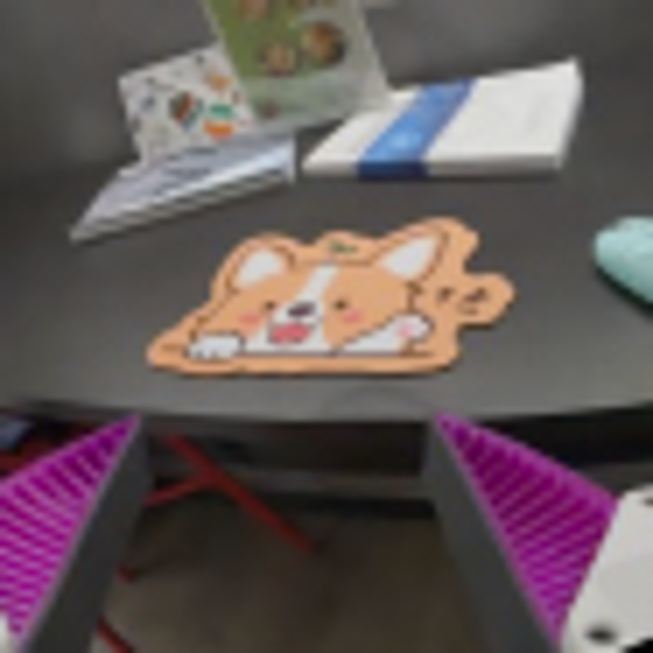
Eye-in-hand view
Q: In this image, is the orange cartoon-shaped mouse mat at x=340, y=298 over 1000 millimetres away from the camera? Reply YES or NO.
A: NO
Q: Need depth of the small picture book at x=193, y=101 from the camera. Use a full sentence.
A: The small picture book at x=193, y=101 appears at a camera distance of 902 millimetres.
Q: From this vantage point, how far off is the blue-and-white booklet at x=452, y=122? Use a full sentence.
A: In this image, the depth of the blue-and-white booklet at x=452, y=122 is roughly 662 millimetres.
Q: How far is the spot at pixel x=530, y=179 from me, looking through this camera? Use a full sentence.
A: In camera coordinates, the spot at pixel x=530, y=179 has a depth of 562 millimetres.
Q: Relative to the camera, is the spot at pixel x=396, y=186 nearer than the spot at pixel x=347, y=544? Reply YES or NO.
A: YES
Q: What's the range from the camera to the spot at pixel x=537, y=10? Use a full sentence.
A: The spot at pixel x=537, y=10 appears at a camera distance of 718 millimetres.
